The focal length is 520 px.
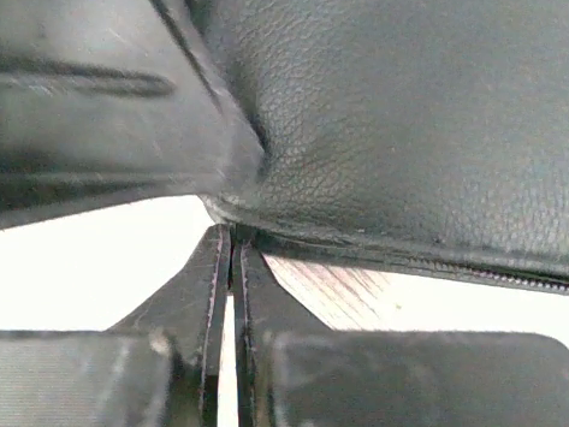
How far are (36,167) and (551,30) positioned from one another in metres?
0.11

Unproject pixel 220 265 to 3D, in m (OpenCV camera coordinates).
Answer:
(-0.015, 0.012, 0.120)

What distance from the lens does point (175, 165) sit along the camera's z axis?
0.11 metres

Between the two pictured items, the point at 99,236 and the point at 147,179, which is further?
the point at 99,236

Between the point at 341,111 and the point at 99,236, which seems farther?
the point at 99,236

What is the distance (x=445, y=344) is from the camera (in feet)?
0.12

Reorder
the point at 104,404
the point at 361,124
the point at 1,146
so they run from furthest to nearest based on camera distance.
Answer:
the point at 361,124
the point at 1,146
the point at 104,404

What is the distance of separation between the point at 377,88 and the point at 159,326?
0.08m

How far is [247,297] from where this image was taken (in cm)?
9.9

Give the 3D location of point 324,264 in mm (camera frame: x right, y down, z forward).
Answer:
(11, 15, 155)

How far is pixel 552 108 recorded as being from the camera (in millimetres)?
119

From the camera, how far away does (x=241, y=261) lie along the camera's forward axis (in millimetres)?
123

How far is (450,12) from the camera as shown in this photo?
12.1cm

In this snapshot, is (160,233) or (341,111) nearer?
(341,111)

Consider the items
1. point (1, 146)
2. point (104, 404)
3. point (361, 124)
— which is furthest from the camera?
point (361, 124)

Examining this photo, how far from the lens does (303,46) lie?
128mm

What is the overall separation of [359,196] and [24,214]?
3.00 inches

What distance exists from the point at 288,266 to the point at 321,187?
3.7 cm

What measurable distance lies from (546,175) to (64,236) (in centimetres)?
14.4

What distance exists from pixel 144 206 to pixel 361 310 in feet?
0.24

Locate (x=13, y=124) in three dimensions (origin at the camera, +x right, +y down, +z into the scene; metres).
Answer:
(-0.044, -0.015, 0.081)

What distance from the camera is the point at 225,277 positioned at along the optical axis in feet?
0.37

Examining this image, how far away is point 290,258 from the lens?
154 mm
